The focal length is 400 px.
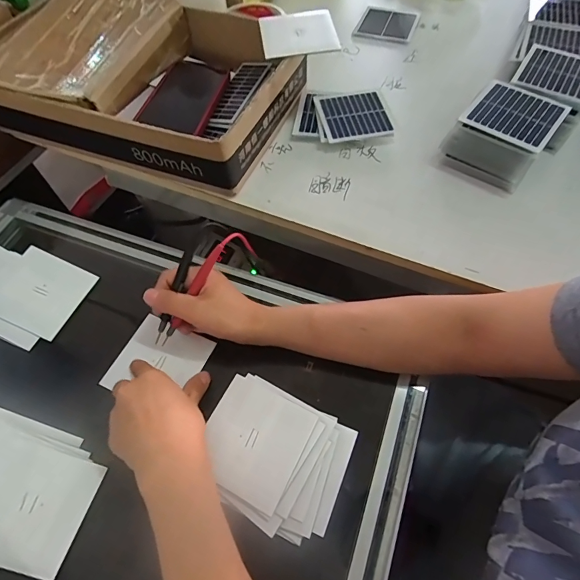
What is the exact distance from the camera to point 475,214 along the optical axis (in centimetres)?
44.9

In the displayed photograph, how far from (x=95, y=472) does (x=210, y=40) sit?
547mm

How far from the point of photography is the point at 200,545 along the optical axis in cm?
25.4

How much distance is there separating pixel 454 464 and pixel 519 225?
0.306 m

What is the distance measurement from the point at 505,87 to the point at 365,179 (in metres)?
0.183

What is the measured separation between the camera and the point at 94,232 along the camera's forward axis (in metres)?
0.524

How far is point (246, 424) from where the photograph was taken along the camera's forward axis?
358 mm

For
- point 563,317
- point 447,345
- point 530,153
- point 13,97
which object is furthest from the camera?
point 13,97

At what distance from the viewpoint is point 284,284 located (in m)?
0.457

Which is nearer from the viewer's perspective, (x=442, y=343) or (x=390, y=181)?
(x=442, y=343)

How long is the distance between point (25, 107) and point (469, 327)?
0.533 meters

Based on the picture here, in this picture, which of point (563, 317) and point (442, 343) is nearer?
point (563, 317)

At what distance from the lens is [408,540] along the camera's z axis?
451 millimetres

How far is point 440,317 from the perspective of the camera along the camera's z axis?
0.355 m

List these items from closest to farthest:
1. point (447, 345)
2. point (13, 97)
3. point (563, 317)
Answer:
point (563, 317)
point (447, 345)
point (13, 97)

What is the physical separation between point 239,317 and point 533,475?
25.8cm

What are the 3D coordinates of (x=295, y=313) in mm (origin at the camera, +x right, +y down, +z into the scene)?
(5, 23, 378)

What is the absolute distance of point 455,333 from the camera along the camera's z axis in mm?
350

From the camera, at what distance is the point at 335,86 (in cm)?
59.6

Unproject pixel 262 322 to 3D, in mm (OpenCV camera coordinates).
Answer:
(-26, 31, 377)

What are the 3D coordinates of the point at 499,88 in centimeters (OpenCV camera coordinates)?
(23.5, -22.7, 44.4)

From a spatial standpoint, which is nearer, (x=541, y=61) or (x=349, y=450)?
(x=349, y=450)

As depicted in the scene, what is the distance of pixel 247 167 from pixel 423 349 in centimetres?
27.3
